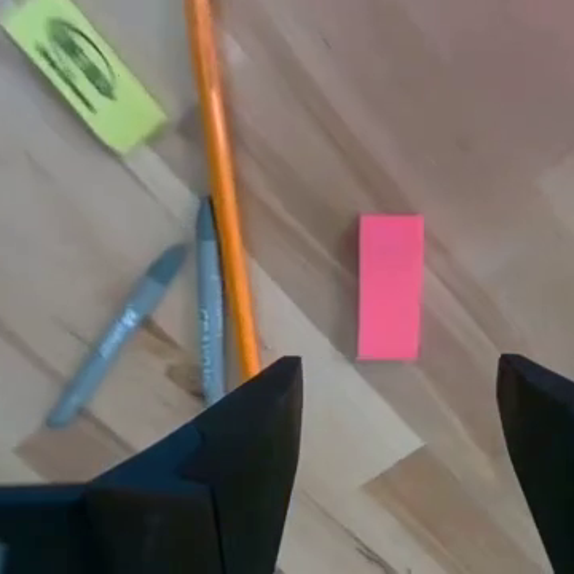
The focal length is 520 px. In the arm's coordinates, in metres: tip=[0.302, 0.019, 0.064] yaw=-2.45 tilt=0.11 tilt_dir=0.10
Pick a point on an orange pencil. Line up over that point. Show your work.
Orange pencil: pixel (243, 302)
Where the gripper would land: (405, 282)
Offset right in the image ≈ -0.055 m
Offset up in the image ≈ -0.007 m
Image right, in the arm's axes = (cos(yaw), sin(yaw)) = (cos(-2.45), sin(-2.45)) = (-0.770, -0.638)
Image up, in the arm's axes = (-sin(yaw), cos(yaw)) = (0.638, -0.770)
Move = offset right × image right + offset up × image up = -0.055 × (-0.770, -0.638) + (-0.007) × (0.638, -0.770) = (0.038, 0.040) m
Target = tip + move = (0.302, 0.019) + (0.038, 0.040) = (0.340, 0.059) m
Length of the move = √(0.038² + 0.040²) = 0.055 m
Lined up to begin with (within 0.02 m)? 0.055 ≥ 0.02, so no
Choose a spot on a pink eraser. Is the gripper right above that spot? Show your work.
Pink eraser: pixel (391, 241)
Where the gripper would land: (405, 282)
Offset right in the image ≈ -0.005 m
Offset up in the image ≈ 0.014 m
Image right, in the arm's axes = (cos(yaw), sin(yaw)) = (cos(-2.45), sin(-2.45)) = (-0.770, -0.638)
Image up, in the arm's axes = (-sin(yaw), cos(yaw)) = (0.638, -0.770)
Move = offset right × image right + offset up × image up = -0.005 × (-0.770, -0.638) + 0.014 × (0.638, -0.770) = (0.013, -0.008) m
Target = tip + move = (0.302, 0.019) + (0.013, -0.008) = (0.315, 0.011) m
Length of the move = √(0.013² + (-0.008)²) = 0.015 m
Lined up (within 0.02 m)? 0.015 < 0.02, so yes
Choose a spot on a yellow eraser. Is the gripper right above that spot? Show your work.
Yellow eraser: pixel (48, 26)
Where the gripper would land: (405, 282)
Offset right in the image ≈ -0.110 m
Offset up in the image ≈ 0.081 m
Image right, in the arm's axes = (cos(yaw), sin(yaw)) = (cos(-2.45), sin(-2.45)) = (-0.770, -0.638)
Image up, in the arm's axes = (-sin(yaw), cos(yaw)) = (0.638, -0.770)
Move = offset right × image right + offset up × image up = -0.110 × (-0.770, -0.638) + 0.081 × (0.638, -0.770) = (0.136, 0.008) m
Target = tip + move = (0.302, 0.019) + (0.136, 0.008) = (0.438, 0.027) m
Length of the move = √(0.136² + 0.008²) = 0.136 m
Lined up (within 0.02 m)? 0.136 ≥ 0.02, so no
